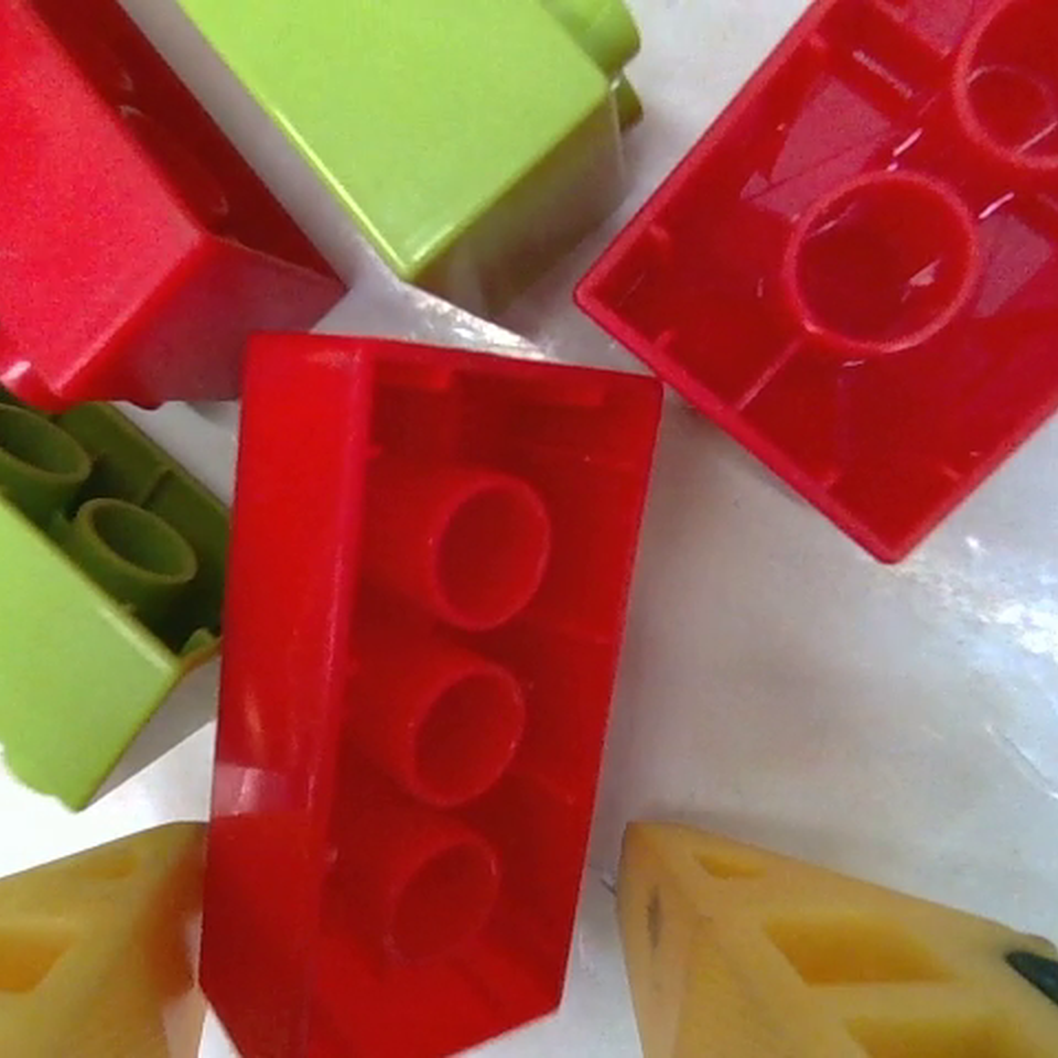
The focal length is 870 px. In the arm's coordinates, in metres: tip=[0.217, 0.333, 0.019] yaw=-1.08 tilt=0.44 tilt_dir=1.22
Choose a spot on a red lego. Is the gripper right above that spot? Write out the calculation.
Red lego: at (415, 706)
Where the gripper would land: (420, 865)
Gap right in the image ≈ 0.006 m
Gap up in the image ≈ 0.025 m
Image right, in the arm's axes = (cos(yaw), sin(yaw)) = (cos(-1.08), sin(-1.08)) = (0.471, -0.882)
Image up, in the arm's axes = (-sin(yaw), cos(yaw)) = (0.882, 0.471)
Move = gap right × image right + gap up × image up = 0.006 × (0.471, -0.882) + 0.025 × (0.882, 0.471) = (0.025, 0.006) m
Goal = tip + move = (0.217, 0.333) + (0.025, 0.006) = (0.242, 0.339) m
Distance to move = √(0.025² + 0.006²) = 0.026 m
Lined up (within 0.02 m)? 0.026 ≥ 0.02, so no
